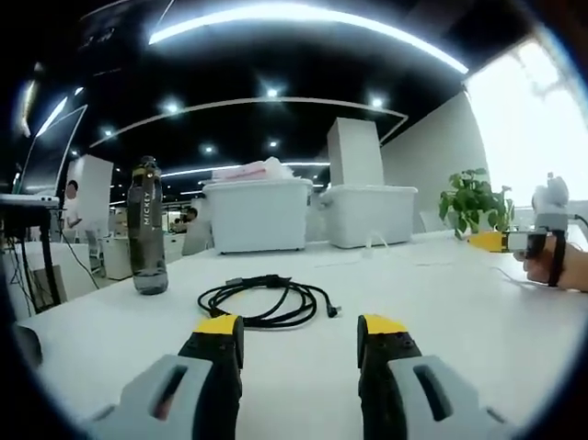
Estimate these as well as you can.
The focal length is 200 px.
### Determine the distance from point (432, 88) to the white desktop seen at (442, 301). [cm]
329.3 cm

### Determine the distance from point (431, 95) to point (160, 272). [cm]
363.6 cm

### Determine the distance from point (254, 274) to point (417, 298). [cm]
34.0 cm

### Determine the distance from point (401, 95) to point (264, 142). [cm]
312.3 cm

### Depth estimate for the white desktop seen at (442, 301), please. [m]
0.177 m

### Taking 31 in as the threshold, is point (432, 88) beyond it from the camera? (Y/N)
Y

